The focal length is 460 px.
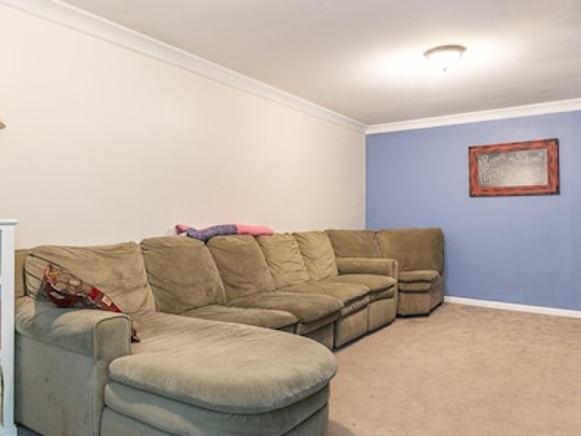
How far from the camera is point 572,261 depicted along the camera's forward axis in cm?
494

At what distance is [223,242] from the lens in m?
3.53

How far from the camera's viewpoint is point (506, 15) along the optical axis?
294 cm

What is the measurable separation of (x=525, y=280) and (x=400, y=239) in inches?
55.7

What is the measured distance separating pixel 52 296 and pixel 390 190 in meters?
4.77

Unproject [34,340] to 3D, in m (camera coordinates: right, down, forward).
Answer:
(-1.19, 0.57, 2.05)

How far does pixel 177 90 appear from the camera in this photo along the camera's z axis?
3.50 m

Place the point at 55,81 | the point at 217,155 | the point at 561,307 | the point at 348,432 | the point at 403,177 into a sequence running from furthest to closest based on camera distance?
1. the point at 403,177
2. the point at 561,307
3. the point at 217,155
4. the point at 55,81
5. the point at 348,432

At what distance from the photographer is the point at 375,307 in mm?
4183

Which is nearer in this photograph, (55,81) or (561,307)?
(55,81)

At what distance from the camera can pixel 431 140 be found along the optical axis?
5798 mm

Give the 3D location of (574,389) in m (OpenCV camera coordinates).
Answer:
(1.71, 1.05, 2.83)

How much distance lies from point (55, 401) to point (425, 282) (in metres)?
3.74

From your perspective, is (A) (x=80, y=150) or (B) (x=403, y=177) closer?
(A) (x=80, y=150)

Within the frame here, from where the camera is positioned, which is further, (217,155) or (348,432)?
(217,155)

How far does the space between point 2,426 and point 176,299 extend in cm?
115

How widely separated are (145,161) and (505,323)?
3694 mm

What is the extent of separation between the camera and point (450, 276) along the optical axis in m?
5.64

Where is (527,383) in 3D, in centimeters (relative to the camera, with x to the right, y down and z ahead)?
(148, 105, 292)

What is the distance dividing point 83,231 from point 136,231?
0.41 meters

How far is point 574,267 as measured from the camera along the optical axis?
4923mm

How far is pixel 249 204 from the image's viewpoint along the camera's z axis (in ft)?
14.0

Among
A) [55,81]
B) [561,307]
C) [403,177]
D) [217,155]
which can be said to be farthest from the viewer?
[403,177]
